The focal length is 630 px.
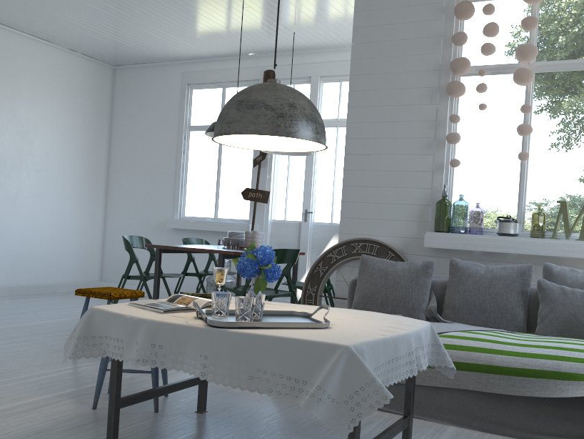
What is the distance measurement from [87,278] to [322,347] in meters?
8.40

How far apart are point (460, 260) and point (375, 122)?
5.18ft

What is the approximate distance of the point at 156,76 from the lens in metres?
10.1

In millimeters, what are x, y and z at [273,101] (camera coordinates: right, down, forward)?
(-87, -564, 3047)

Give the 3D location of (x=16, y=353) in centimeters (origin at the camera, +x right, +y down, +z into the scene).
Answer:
(-226, 110, 520)

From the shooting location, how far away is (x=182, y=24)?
8109mm

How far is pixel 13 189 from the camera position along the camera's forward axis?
29.2 ft

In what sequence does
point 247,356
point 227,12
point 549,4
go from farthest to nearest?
1. point 227,12
2. point 549,4
3. point 247,356

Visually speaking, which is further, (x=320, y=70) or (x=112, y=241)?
(x=112, y=241)

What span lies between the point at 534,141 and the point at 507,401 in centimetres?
237

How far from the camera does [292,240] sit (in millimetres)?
8870

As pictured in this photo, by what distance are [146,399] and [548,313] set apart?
280 centimetres

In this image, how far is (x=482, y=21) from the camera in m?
5.49

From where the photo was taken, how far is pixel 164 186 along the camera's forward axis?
32.5 ft

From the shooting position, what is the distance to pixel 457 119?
533 cm

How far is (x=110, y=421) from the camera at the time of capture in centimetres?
318

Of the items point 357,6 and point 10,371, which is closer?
point 10,371

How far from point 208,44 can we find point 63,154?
281 centimetres

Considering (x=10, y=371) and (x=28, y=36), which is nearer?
(x=10, y=371)

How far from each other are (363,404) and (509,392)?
5.33ft

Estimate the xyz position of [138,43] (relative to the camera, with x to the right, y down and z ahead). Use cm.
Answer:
(-218, -249, 908)

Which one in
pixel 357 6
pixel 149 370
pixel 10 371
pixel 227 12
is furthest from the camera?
pixel 227 12

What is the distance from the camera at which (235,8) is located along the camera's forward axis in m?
7.40
